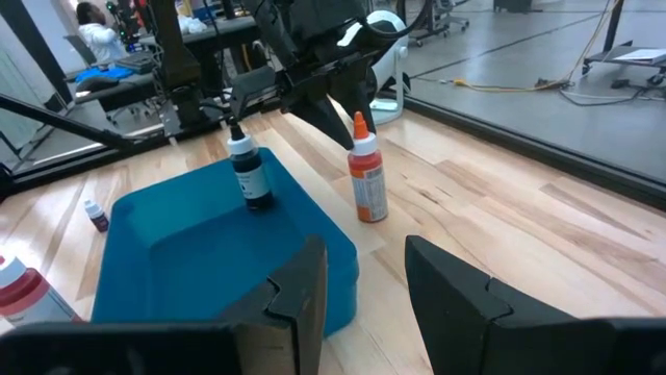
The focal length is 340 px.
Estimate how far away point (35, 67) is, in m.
3.66
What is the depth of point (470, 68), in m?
3.37
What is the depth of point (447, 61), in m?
3.67
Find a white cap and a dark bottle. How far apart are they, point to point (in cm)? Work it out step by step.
White cap: at (94, 209), depth ~ 44.7 cm
Dark bottle: at (246, 157), depth ~ 39.0 cm
Offset in the image plane ~ 22.8 cm
Depth offset = 44.7 - 39.0 = 5.7 cm
Straight-line distance = sqrt(offset in the image plane**2 + depth offset**2) = sqrt(22.8**2 + 5.7**2) = 23.5 cm
